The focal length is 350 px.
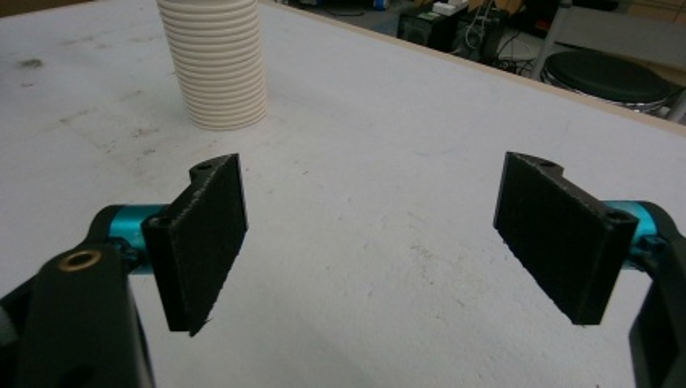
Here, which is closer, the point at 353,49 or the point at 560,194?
the point at 560,194

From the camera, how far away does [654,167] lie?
29.5cm

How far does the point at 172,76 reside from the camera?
1.229ft

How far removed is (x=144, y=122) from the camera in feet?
1.011

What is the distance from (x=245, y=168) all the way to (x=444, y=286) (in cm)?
16.5

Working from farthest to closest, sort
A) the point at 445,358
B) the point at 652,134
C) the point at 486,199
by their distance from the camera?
1. the point at 652,134
2. the point at 486,199
3. the point at 445,358

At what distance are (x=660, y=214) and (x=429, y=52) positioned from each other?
425mm

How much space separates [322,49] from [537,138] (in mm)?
276

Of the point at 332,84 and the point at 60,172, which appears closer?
the point at 60,172

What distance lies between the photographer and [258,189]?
250 mm

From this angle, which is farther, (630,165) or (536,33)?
(536,33)

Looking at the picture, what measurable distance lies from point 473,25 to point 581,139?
4.822 feet

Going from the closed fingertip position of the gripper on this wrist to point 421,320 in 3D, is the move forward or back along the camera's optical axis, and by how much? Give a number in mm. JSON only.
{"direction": "forward", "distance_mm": 71}

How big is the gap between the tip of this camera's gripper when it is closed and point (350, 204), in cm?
13.2

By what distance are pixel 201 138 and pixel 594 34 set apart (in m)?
1.774

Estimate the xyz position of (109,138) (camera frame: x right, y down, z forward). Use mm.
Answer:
(-193, -46, 288)

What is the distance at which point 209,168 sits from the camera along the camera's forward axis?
0.099 meters

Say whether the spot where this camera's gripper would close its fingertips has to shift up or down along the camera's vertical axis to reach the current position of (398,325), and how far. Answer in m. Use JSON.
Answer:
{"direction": "down", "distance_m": 0.061}

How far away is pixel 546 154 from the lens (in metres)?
0.301

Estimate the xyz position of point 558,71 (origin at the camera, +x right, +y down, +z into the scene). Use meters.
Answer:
(0.589, -0.331, 0.950)

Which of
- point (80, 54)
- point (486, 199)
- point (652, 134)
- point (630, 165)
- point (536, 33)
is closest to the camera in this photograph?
point (486, 199)

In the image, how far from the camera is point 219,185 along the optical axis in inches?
3.79

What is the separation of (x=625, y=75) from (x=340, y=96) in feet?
3.266

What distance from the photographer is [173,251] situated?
2.82 inches

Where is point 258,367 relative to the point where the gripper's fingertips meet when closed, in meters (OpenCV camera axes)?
(-0.048, 0.074, 0.050)

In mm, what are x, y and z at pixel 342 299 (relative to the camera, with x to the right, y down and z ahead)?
(0, 57, 190)

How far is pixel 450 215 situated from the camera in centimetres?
24.0
